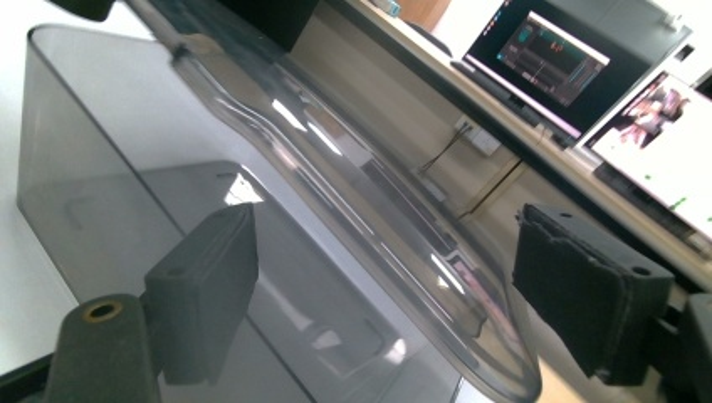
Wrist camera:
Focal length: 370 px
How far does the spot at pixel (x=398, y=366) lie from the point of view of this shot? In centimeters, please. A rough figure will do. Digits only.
26

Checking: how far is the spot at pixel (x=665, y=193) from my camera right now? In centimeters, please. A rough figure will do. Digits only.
133

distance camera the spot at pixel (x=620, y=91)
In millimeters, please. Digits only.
1363

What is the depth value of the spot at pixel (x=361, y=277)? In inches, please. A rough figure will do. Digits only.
12

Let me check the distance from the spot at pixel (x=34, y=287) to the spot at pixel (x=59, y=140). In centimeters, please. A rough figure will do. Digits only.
8

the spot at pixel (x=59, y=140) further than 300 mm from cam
no

